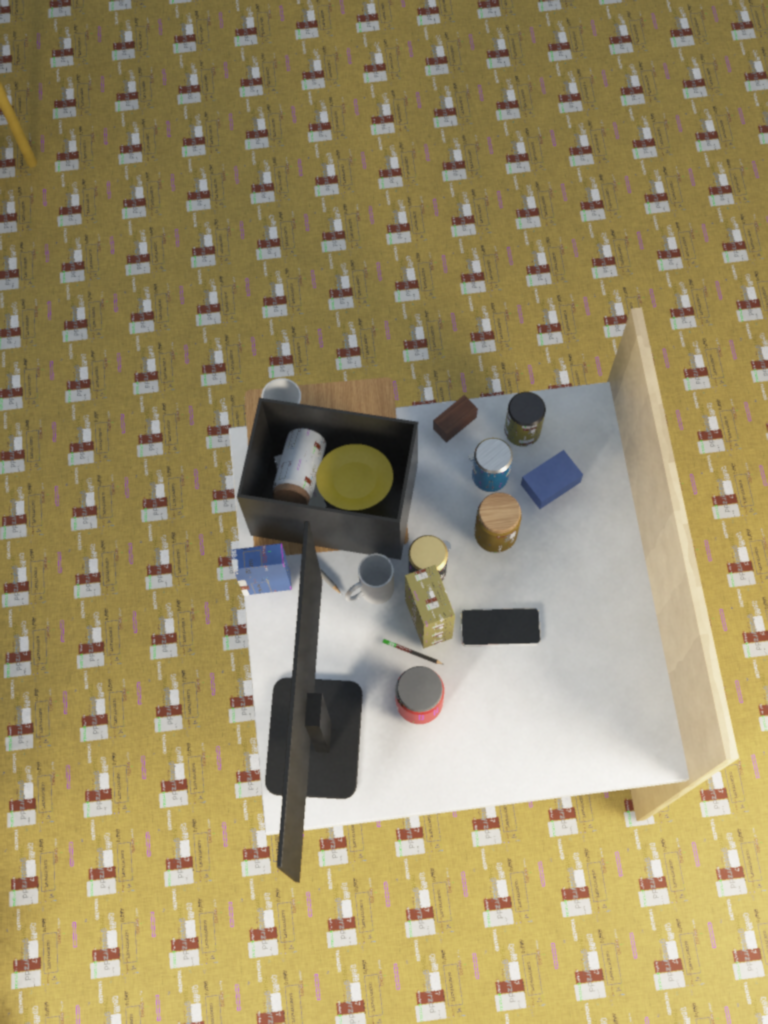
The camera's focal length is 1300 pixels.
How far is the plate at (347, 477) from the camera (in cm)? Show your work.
Physical size ≈ 14.3 cm
Opposite edges: (316, 477), (392, 477)
Size in pixels = 392 − 316 = 76 px
Distance from the camera = focal length × physical size ÷ size in pixels = 1300 × 14.3 ÷ 76 = 244.6 cm
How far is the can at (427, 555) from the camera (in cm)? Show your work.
Physical size ≈ 7.3 cm
Opposite edges: (408, 551), (446, 559)
Size in pixels = √((446 − 408)² + (559 − 551)²) = 39 px
Distance from the camera = focal length × physical size ÷ size in pixels = 1300 × 7.3 ÷ 39 = 243.3 cm
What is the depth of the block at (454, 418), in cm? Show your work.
Physical size ≈ 9.2 cm
Opposite edges: (437, 433), (472, 404)
Size in pixels = √((472 − 437)² + (433 − 404)²) = 45 px
Distance from the camera = focal length × physical size ÷ size in pixels = 1300 × 9.2 ÷ 45 = 265.8 cm
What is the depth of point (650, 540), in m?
2.46
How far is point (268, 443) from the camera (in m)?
2.55
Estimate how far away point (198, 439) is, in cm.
328.3
